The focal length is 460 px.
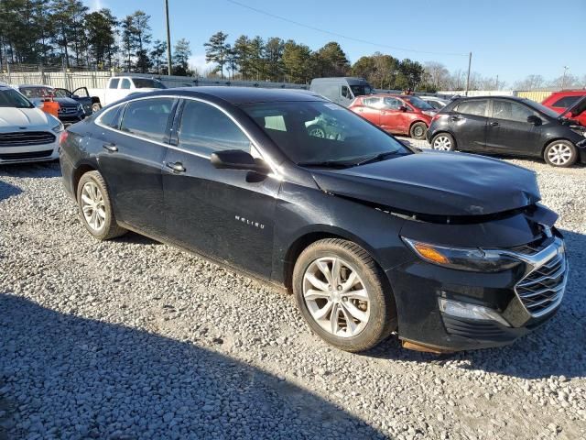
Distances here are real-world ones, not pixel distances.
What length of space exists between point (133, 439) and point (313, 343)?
1330mm

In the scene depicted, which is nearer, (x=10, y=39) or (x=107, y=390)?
(x=107, y=390)

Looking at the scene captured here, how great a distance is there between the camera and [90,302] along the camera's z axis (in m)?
3.62

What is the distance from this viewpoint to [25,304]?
355cm

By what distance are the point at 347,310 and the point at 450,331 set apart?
2.14 feet

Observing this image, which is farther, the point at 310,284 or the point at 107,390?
the point at 310,284

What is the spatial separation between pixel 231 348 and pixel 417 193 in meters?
1.58

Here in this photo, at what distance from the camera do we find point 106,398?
2.51m

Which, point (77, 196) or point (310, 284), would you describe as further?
point (77, 196)

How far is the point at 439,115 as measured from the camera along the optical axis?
1191cm

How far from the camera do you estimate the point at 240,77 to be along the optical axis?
220 ft

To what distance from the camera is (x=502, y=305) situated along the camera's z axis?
2.59m

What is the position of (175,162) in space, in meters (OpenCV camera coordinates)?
(-1.00, -0.49, 3.88)

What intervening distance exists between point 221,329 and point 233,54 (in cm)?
6863

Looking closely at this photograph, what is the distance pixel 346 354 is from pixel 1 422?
77.9 inches

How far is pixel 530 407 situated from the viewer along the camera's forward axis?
2584 millimetres

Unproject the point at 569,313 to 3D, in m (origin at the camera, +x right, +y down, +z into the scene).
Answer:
(2.18, 0.74, 3.58)

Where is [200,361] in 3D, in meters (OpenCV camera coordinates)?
(-0.58, 0.90, 2.89)

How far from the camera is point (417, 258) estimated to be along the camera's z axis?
262 cm

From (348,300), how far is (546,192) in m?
6.16

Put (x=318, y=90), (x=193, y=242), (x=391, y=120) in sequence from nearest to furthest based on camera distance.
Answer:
(x=193, y=242) < (x=391, y=120) < (x=318, y=90)

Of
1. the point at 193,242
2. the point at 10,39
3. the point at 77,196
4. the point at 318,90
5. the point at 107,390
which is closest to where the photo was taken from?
the point at 107,390

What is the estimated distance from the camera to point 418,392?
2684 millimetres
